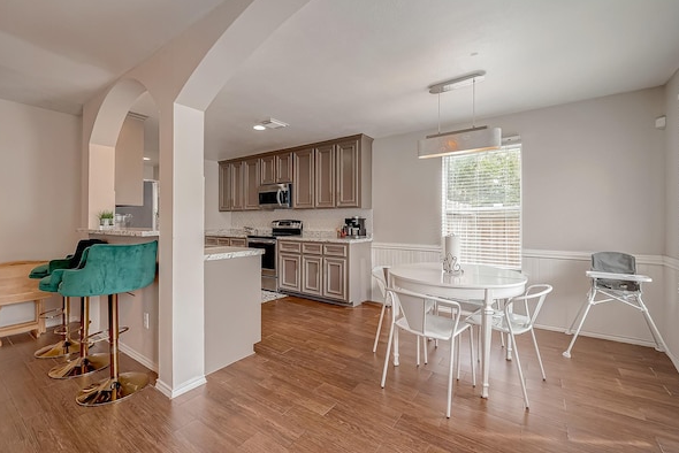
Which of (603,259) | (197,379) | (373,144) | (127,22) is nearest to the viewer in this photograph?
(127,22)

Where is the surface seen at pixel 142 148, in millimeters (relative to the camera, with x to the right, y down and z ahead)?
(-2451, -968, 3776)

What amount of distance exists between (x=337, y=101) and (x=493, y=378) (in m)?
2.95

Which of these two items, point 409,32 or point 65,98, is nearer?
point 409,32

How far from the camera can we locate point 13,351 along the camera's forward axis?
9.27 feet

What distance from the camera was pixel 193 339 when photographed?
7.53 feet

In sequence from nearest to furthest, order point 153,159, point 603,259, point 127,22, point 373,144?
1. point 127,22
2. point 603,259
3. point 373,144
4. point 153,159

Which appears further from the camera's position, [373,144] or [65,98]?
[373,144]

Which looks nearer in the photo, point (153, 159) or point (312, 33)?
point (312, 33)

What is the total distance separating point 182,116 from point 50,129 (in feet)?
8.38

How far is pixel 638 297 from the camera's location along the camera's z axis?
2751 millimetres

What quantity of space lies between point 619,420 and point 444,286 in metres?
1.29

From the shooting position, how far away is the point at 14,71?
100 inches

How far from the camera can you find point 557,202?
3.47m

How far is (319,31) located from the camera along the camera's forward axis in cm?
202

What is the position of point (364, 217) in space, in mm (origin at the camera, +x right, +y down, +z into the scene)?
(401, -145, 4986)

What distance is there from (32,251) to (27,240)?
126 millimetres

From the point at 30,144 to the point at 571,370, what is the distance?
19.0 feet

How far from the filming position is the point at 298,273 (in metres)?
5.00

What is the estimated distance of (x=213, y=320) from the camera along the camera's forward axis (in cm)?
256

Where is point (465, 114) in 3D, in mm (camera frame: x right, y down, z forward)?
(1517, -1355, 3682)

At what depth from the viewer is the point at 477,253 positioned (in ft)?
13.2

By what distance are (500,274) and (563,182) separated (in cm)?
164
